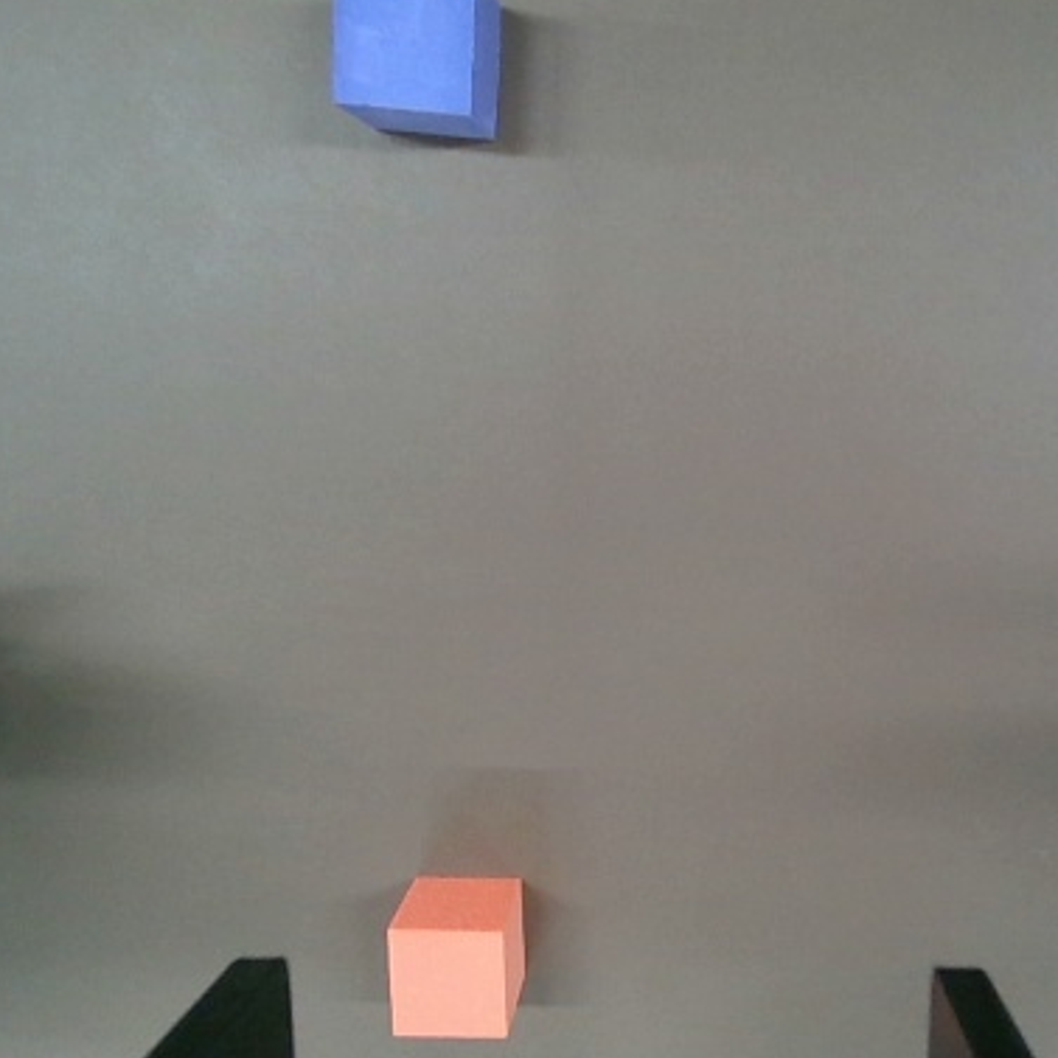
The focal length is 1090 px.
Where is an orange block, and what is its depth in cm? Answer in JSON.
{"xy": [453, 955], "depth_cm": 55.6}
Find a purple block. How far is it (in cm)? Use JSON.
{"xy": [413, 40], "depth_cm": 45.3}
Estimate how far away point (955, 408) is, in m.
0.548
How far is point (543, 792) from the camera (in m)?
0.596
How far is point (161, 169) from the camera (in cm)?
52.2
